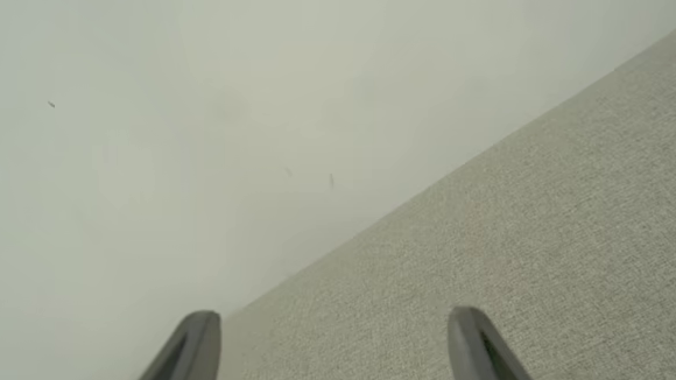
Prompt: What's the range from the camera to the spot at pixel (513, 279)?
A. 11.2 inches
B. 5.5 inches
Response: A.

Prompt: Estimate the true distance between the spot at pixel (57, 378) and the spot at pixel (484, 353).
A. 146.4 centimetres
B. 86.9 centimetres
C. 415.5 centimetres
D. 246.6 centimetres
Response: B.

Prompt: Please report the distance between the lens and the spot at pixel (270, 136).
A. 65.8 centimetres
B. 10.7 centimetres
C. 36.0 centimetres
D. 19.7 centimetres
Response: A.

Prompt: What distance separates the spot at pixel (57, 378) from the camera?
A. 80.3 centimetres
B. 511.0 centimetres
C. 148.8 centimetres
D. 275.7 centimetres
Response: A.

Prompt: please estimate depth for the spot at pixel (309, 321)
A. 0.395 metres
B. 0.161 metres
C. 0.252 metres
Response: A.

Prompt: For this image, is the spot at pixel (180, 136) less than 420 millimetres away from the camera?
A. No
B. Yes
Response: A.

